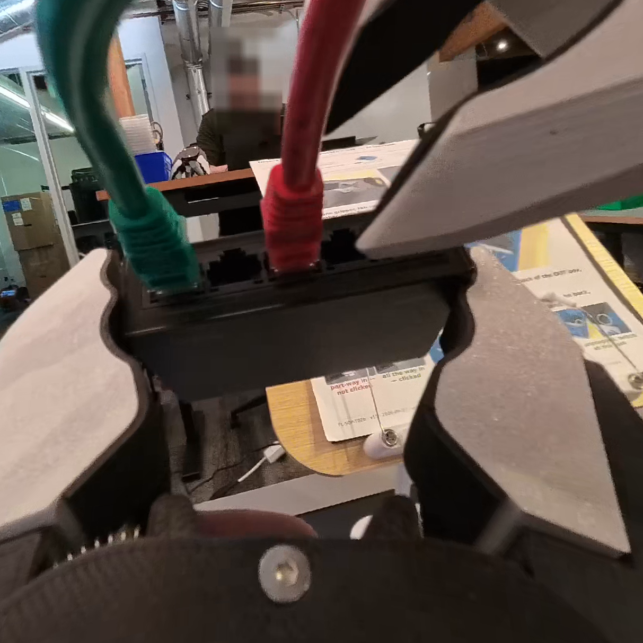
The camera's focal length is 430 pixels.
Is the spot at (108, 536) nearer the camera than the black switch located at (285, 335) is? yep
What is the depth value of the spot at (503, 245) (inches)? roughly 16.5 inches
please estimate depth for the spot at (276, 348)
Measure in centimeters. roughly 11.2 centimeters
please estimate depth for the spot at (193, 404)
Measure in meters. roughly 2.451 meters
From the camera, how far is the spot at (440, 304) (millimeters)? roughly 112 millimeters
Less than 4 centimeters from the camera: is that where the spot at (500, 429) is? nope
